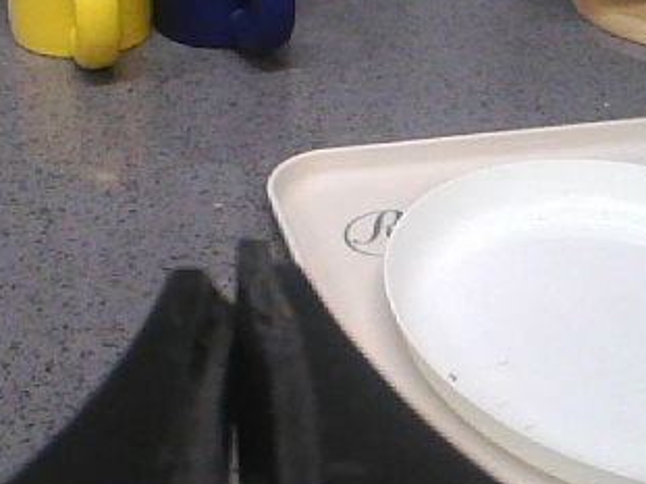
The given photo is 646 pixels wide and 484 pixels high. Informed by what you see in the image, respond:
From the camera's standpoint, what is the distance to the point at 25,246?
16.77 inches

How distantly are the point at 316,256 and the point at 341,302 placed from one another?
0.03m

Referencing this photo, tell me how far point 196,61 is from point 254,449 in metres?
0.51

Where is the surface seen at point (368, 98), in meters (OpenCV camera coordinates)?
(0.025, -0.078, 0.553)

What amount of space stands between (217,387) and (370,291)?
0.32 meters

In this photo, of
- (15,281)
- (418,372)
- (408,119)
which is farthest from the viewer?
(408,119)

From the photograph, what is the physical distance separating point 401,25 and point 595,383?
32.5 cm

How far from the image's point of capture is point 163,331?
0.10 meters

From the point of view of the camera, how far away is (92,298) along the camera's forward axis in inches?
15.73

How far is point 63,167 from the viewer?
48.2 cm

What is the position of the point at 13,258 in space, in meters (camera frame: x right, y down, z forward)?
(-0.128, 0.007, 0.419)

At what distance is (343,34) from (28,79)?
0.20 m

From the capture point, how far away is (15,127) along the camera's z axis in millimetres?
511

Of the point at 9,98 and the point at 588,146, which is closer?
the point at 588,146

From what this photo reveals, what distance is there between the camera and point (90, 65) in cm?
55.1

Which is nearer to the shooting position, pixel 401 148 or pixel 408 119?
pixel 401 148

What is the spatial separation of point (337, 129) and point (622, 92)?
161mm

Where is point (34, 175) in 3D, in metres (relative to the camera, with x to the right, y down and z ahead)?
(-0.137, -0.031, 0.474)

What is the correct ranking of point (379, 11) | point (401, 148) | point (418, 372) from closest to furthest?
1. point (418, 372)
2. point (401, 148)
3. point (379, 11)

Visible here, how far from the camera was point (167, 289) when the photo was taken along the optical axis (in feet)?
0.36

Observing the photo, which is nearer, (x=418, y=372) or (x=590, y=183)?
(x=418, y=372)

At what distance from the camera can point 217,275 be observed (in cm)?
41.6

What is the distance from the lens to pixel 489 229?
1.455 feet
